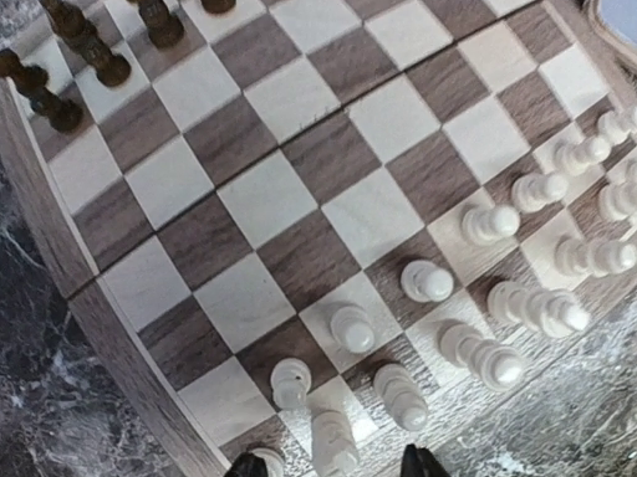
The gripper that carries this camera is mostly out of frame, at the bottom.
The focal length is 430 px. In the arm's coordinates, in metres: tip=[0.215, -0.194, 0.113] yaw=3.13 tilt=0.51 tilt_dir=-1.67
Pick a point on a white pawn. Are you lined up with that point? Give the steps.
White pawn: at (398, 390)
Where the gripper would land: (324, 394)
Error right in the picture ≈ 0.024 m
Error up in the picture ≈ 0.007 m
Picture right, in the arm's axes = (cos(yaw), sin(yaw)) = (cos(3.13), sin(3.13)) = (-1.000, 0.012)
Picture up, in the arm's axes = (-sin(yaw), cos(yaw)) = (-0.012, -1.000)
Move = error right × picture right + error up × picture up = 0.024 × (-1.000, 0.012) + 0.007 × (-0.012, -1.000) = (-0.024, -0.007) m
Goal = tip + move = (0.215, -0.194) + (-0.024, -0.007) = (0.191, -0.201) m
Length of the move = √((-0.024)² + (-0.007)²) = 0.025 m
Lined up (within 0.02 m)? 0.025 ≥ 0.02, so no
